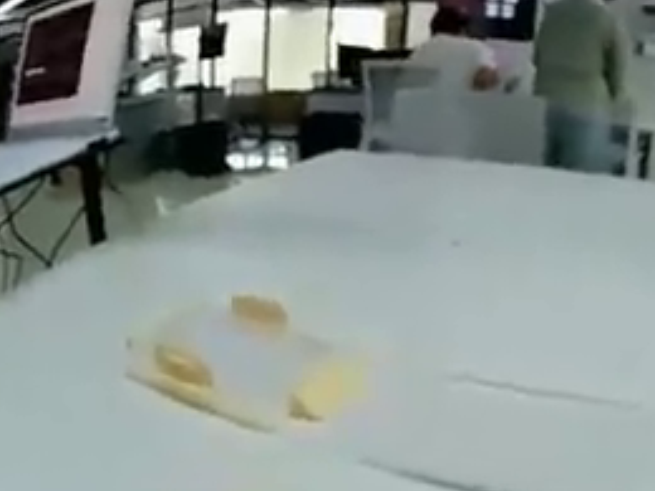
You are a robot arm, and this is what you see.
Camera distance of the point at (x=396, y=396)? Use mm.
~362 millimeters.
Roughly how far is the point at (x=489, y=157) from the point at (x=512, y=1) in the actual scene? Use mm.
~2175 millimeters.
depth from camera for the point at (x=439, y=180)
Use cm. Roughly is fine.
~101 centimeters.
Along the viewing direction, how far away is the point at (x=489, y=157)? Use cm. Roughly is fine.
~151 centimeters.
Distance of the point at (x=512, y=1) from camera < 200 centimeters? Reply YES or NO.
NO.
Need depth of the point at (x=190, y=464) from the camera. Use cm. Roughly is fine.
~31 centimeters.
